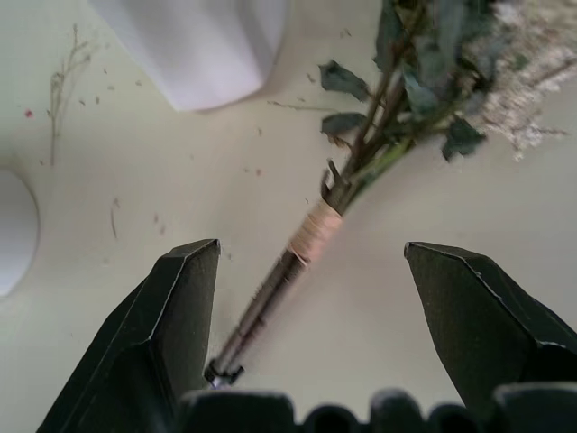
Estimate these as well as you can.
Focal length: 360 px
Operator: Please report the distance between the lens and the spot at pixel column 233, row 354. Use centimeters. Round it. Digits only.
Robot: 16
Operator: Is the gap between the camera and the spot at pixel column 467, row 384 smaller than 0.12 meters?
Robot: Yes
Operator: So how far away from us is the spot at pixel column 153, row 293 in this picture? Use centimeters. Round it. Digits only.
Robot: 7
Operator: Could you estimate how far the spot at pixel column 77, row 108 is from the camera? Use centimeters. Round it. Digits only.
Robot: 20
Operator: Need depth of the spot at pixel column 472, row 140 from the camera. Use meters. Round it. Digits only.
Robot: 0.14
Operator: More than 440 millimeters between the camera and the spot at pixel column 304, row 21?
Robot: No
